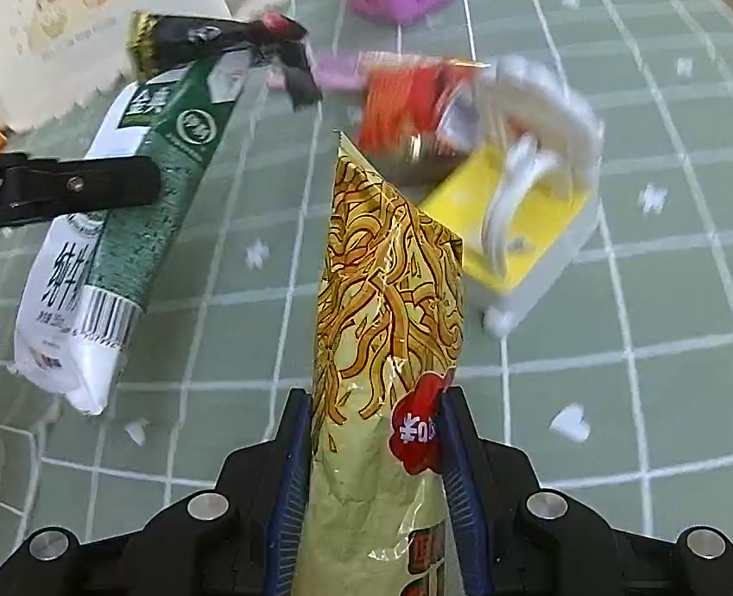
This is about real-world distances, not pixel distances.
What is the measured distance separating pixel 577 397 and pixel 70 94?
552mm

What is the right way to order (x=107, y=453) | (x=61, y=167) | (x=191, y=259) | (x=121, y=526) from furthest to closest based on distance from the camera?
(x=191, y=259)
(x=107, y=453)
(x=121, y=526)
(x=61, y=167)

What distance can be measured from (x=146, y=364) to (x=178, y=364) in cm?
2.2

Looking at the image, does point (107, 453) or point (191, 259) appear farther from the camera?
point (191, 259)

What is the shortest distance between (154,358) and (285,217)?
103mm

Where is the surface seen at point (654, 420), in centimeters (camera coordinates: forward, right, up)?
(17.2, 10.5, -4.6)

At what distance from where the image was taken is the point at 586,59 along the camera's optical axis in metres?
0.273

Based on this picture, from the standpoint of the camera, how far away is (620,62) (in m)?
0.264

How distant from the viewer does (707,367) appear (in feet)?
0.567

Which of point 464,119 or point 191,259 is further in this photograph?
point 191,259

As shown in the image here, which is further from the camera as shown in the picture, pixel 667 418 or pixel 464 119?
pixel 464 119

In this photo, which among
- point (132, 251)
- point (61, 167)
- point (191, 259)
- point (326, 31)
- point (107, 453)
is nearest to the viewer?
point (61, 167)

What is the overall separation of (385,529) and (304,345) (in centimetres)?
14.3

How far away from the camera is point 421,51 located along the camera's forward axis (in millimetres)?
323

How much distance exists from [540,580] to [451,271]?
76mm

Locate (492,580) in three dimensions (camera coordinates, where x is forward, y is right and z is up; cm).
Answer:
(6.7, 1.8, -4.0)

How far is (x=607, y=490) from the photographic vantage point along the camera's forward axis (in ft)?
0.545

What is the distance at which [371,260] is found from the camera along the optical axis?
0.118m

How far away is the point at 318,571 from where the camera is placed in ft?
0.325

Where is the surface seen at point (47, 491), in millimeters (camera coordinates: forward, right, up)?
(243, -176, -109)

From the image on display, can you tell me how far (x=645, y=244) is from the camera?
0.678ft

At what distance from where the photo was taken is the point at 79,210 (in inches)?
6.31

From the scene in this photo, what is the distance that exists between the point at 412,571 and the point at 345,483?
2.4 cm
